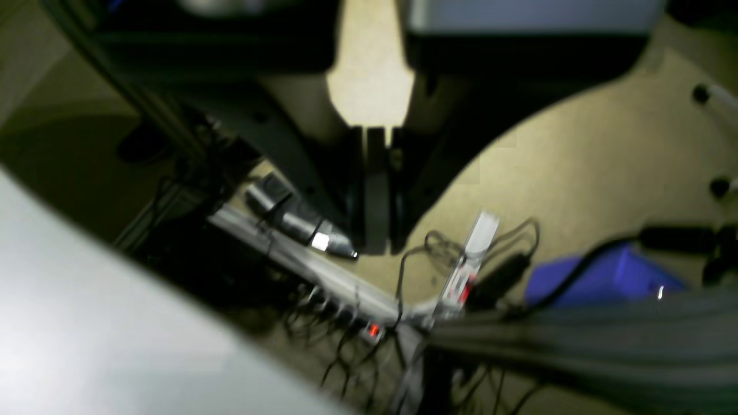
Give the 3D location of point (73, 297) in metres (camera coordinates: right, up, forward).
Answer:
(-0.134, -0.041, 0.141)

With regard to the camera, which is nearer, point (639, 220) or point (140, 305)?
point (140, 305)

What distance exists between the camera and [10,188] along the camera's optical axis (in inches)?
6.18

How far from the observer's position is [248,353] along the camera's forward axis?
0.132m

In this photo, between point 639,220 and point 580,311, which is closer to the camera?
point 580,311

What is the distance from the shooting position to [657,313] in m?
0.201

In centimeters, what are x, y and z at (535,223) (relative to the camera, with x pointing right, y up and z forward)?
(50.4, -4.7, 94.4)

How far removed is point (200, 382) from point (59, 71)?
142.9cm

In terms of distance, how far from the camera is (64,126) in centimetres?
94.9

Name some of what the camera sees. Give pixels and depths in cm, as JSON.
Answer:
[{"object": "blue box", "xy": [612, 277], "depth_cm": 23.8}]

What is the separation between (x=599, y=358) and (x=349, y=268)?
69.5 cm

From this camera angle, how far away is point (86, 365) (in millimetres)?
132

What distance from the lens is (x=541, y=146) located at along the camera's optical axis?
3.411ft

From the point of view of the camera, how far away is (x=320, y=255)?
34.76 inches

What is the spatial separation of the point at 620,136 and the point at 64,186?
1.728m

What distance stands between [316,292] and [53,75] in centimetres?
114.8

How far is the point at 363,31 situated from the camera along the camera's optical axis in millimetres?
1158
